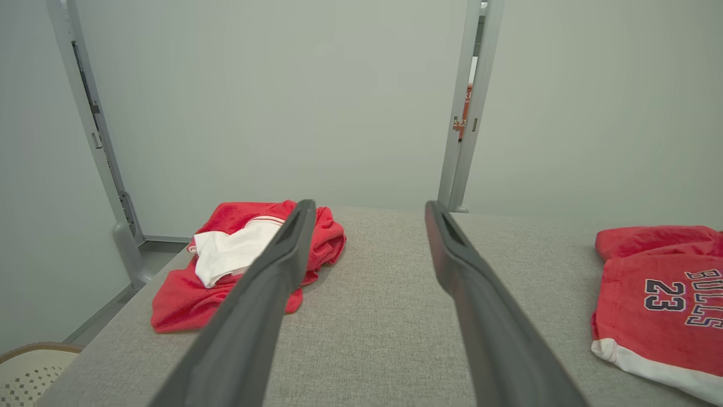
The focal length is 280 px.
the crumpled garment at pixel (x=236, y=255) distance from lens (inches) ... 11.5
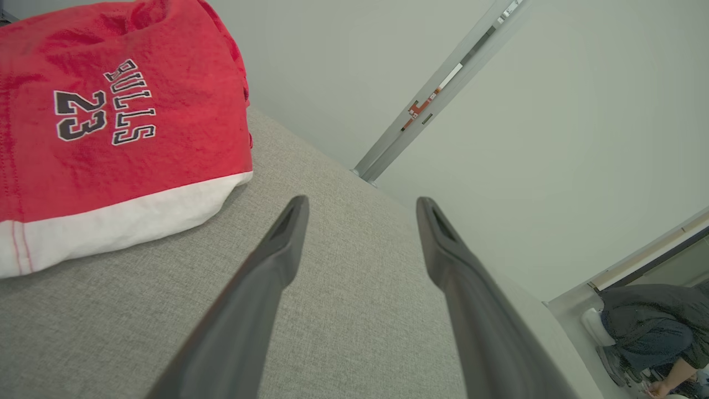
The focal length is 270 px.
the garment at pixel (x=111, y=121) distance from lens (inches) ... 6.9
